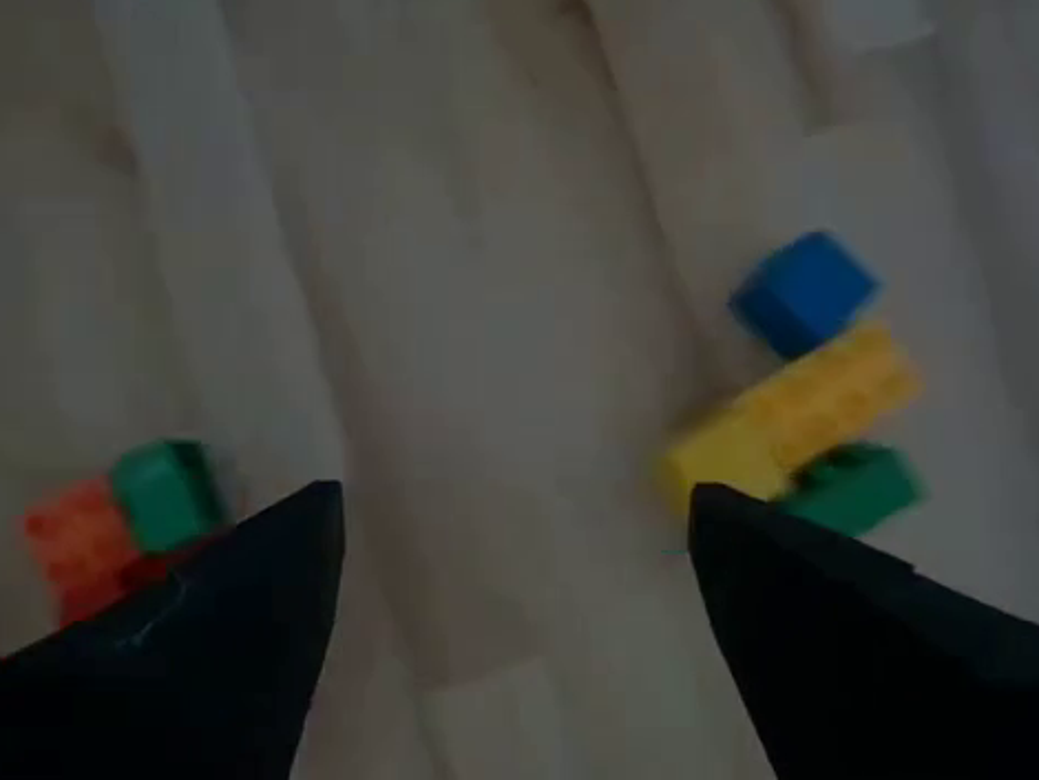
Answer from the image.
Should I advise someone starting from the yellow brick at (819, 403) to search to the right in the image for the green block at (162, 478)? no
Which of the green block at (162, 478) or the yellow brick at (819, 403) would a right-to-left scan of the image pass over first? the yellow brick
